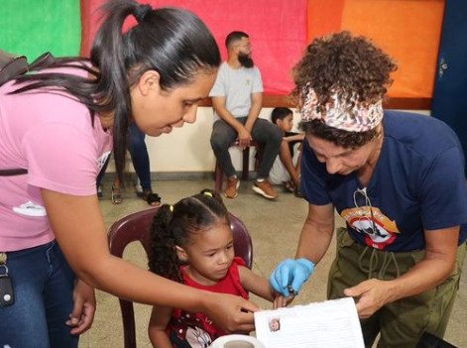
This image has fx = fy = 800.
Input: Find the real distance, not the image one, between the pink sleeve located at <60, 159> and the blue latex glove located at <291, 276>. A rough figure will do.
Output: 0.7 m
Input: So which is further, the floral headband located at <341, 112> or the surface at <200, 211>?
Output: the surface at <200, 211>
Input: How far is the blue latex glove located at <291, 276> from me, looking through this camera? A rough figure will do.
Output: 2.1 m
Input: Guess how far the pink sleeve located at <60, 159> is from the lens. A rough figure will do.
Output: 1.8 m
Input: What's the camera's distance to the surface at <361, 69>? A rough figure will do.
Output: 1.9 m
